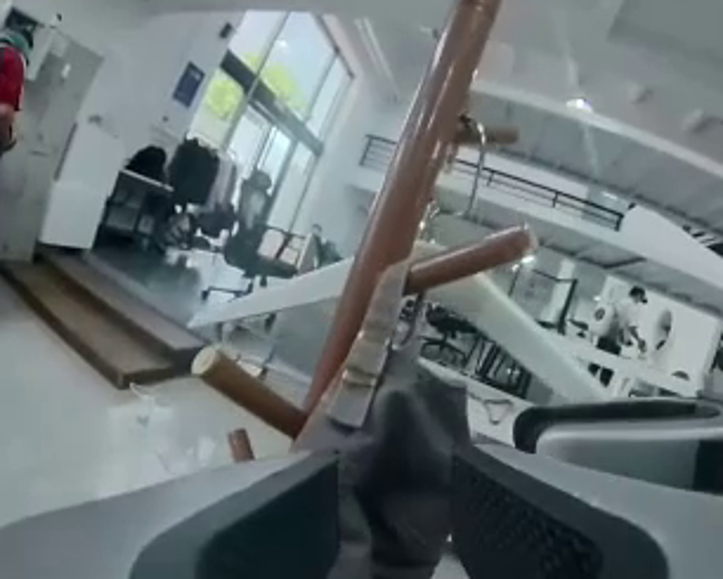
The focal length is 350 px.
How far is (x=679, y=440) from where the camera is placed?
99 mm

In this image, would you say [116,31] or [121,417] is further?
[116,31]

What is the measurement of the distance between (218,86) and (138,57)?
1209 millimetres

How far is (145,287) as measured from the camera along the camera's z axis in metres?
2.632

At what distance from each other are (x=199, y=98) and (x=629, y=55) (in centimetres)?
409.3

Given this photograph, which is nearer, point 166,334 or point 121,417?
point 121,417

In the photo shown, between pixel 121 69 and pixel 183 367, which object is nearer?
pixel 183 367

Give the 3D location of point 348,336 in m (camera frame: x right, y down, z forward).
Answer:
(-0.008, 0.029, 0.215)

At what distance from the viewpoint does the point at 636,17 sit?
1.327 metres

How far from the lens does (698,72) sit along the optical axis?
1336 mm

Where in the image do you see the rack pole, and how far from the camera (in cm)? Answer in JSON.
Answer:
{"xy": [426, 157], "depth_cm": 20.6}

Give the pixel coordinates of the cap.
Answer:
[391,523]

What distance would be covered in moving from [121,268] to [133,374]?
144.9 cm

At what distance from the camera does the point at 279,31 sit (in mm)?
4118

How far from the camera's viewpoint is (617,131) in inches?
42.29

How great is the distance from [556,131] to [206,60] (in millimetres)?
3830

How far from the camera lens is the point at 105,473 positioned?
1.198 meters

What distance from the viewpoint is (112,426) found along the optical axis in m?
1.440

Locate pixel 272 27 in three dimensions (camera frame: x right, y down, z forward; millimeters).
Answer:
(-1247, -3441, 4017)
